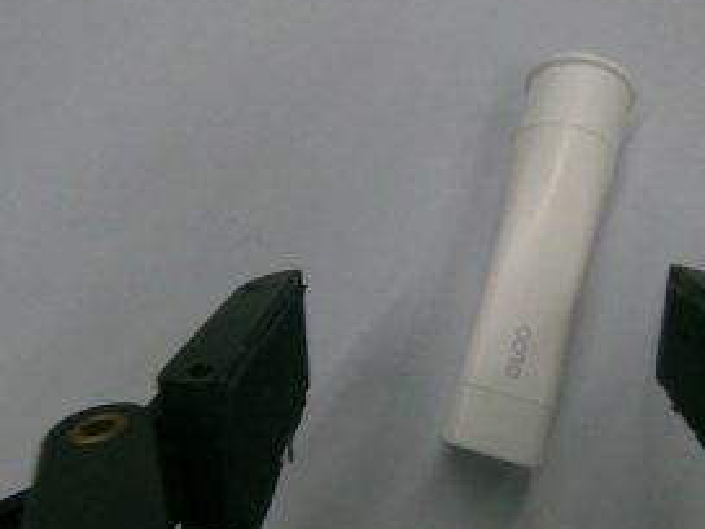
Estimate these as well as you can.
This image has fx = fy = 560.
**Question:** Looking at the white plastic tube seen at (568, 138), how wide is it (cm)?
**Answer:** 1.9 centimeters

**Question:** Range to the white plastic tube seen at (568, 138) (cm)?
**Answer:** 12.1 centimeters

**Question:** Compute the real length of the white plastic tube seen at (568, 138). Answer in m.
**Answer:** 0.088 meters

